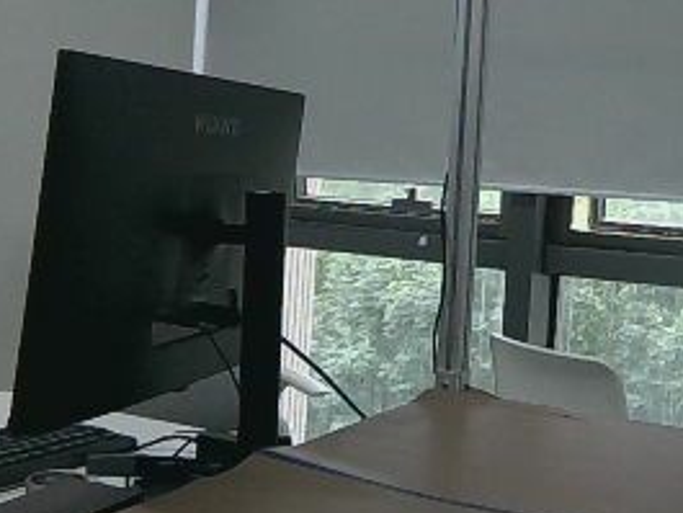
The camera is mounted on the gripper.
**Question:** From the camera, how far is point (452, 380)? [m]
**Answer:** That's 1.393m.

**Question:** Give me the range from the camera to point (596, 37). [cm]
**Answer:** 253.4cm or so.

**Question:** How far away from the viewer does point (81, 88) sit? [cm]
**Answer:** Point (81, 88) sits about 98.4cm away.

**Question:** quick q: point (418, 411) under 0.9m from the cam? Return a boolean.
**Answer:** false

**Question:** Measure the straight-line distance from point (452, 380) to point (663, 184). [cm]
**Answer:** Roughly 127.4cm in a straight line.

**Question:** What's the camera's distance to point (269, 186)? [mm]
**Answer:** It's 1353mm away.

